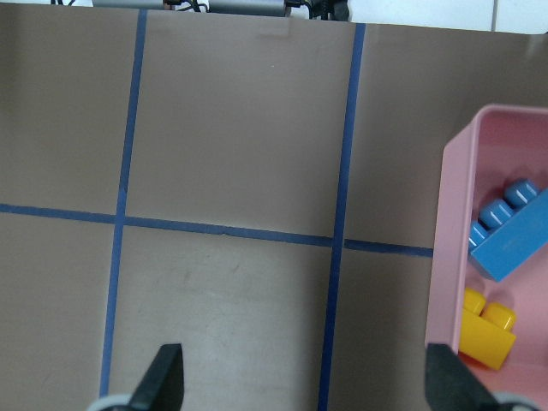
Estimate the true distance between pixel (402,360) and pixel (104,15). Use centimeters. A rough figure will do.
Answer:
Somewhere around 50 cm.
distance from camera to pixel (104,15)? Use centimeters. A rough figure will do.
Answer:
That's 45 cm.
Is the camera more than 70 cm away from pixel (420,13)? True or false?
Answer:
False.
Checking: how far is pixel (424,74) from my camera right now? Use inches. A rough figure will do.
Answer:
Maybe 16 in.
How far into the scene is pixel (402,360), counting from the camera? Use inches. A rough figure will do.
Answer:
Roughly 16 in.
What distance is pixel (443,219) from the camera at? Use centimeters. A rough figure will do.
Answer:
The camera is 38 cm from pixel (443,219).
